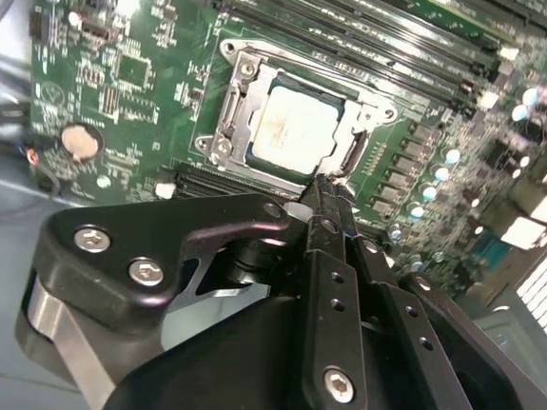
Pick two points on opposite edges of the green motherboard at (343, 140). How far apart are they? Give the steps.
Real size ≈ 27.7 cm
Edge pixels: (56, 140), (543, 140)
Apparent size = 543 − 56 = 487 px
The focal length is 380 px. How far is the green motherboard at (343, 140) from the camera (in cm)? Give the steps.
Distance from the camera = focal length × real size / apparent size = 380 × 27.7 / 487 = 21.6 cm
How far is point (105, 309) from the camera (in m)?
0.07
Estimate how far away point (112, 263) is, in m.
0.07
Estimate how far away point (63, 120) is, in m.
0.21
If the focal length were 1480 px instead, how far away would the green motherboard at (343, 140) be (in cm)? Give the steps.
Distance from the camera = focal length × real size / apparent size = 1480 × 27.7 / 487 = 84.2 cm
